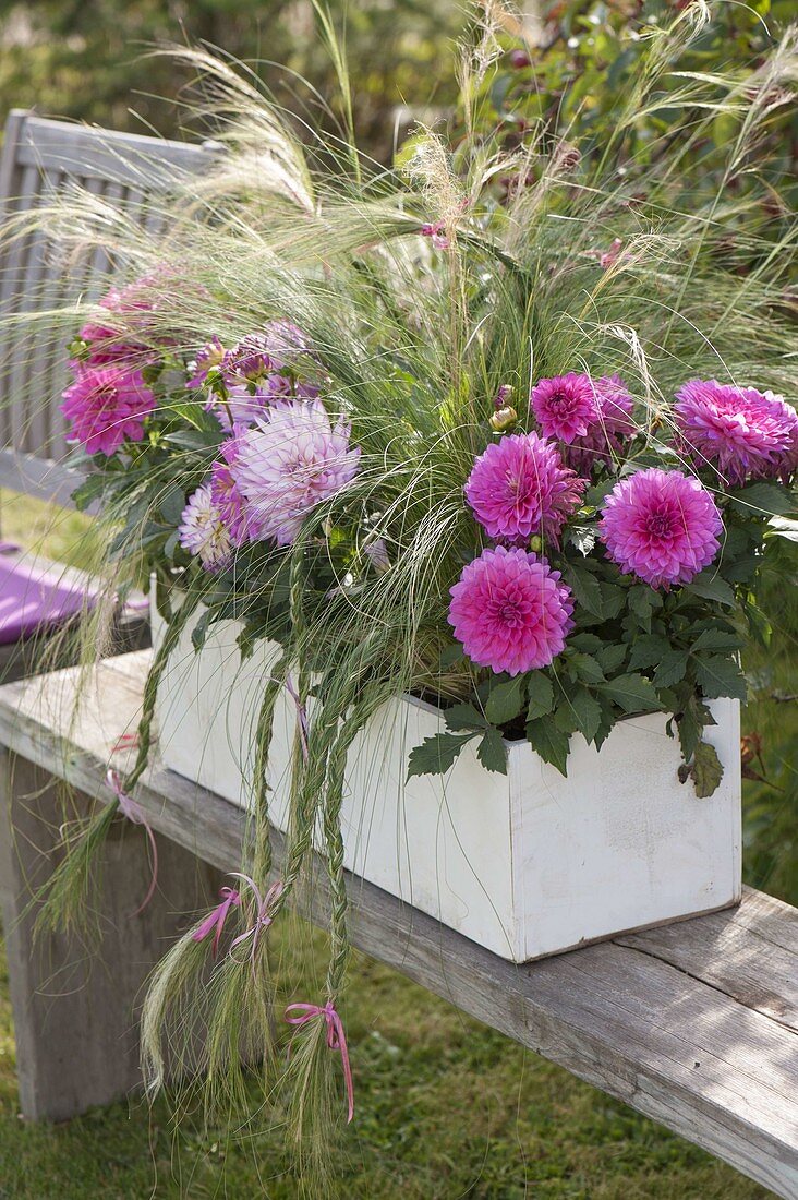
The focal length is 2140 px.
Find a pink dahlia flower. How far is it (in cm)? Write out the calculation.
Location: (292, 466)
Edges: (258, 536), (323, 406)
Span in the image = √((323 − 258)² + (536 − 406)²) = 145 px
Actual span ≈ 11.1 cm
Depth = focal length × actual span ÷ span in the image = 2140 × 11.1 ÷ 145 = 163.8 cm
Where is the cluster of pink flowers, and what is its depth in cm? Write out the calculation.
Location: (631, 514)
Edges: (449, 610), (771, 394)
Span in the image = √((771 − 449)² + (610 − 394)²) = 388 px
Actual span ≈ 28.3 cm
Depth = focal length × actual span ÷ span in the image = 2140 × 28.3 ÷ 388 = 156.1 cm
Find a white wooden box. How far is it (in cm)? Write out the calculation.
Location: (480, 816)
Edges: (158, 720), (739, 884)
Span in the image = √((739 − 158)² + (884 − 720)²) = 604 px
Actual span ≈ 46.0 cm
Depth = focal length × actual span ÷ span in the image = 2140 × 46.0 ÷ 604 = 163.0 cm
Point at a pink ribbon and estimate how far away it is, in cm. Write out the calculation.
Location: (135, 818)
Edges: (110, 767), (152, 898)
Span in the image = √((152 − 110)² + (898 − 767)²) = 138 px
Actual span ≈ 12.1 cm
Depth = focal length × actual span ÷ span in the image = 2140 × 12.1 ÷ 138 = 187.6 cm
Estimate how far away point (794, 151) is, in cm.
234.0
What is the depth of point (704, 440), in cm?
160.8
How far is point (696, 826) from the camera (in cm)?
164.7
